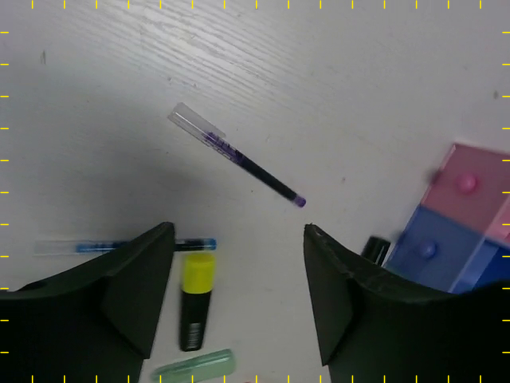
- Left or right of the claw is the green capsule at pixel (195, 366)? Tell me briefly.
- Hmm, left.
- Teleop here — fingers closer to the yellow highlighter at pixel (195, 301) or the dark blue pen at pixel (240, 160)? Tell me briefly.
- I'd say the dark blue pen.
